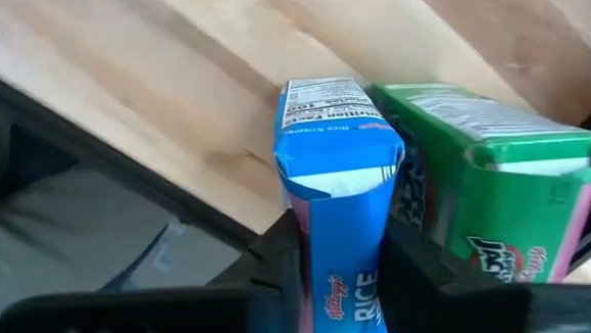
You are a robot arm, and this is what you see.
Prompt: Checking: how far is the blue cereal box at (336, 187) from my camera right now? Measure in cm.
Response: 8.2cm

Prompt: What's the camera's distance to the spot at (150, 164)? Measure in cm.
Response: 22.7cm

Prompt: Out of the spot at (91, 143) and the green box at (492, 187), which one is the farther away?
Response: the spot at (91, 143)

